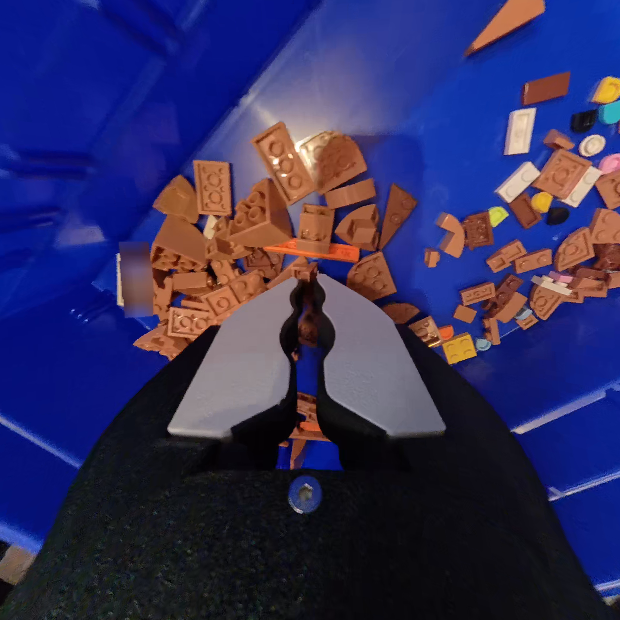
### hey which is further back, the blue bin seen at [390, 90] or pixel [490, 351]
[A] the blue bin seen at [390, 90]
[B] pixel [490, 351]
[B]

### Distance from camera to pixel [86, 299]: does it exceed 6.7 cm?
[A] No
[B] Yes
[B]

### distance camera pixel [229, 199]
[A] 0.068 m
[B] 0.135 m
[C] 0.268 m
[B]

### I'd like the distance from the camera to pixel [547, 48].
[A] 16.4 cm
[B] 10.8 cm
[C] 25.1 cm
[B]

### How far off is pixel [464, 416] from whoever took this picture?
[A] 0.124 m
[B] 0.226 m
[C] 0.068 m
[C]

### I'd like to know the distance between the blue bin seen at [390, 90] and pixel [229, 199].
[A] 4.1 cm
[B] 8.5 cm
[B]

